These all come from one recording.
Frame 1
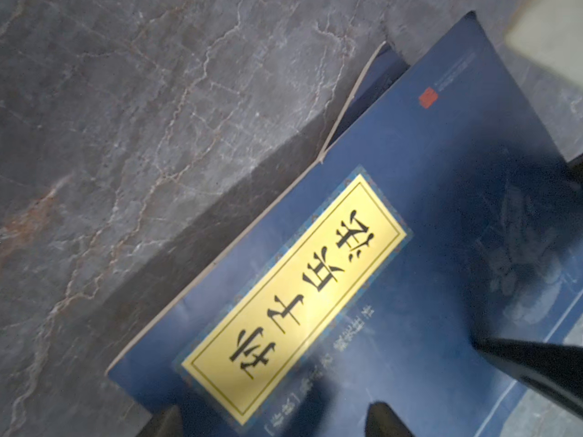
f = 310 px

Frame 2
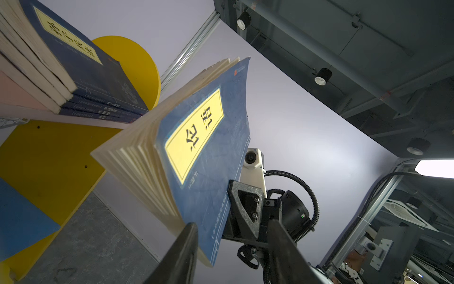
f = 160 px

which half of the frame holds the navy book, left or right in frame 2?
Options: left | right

left

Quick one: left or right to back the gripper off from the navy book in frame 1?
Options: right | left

left

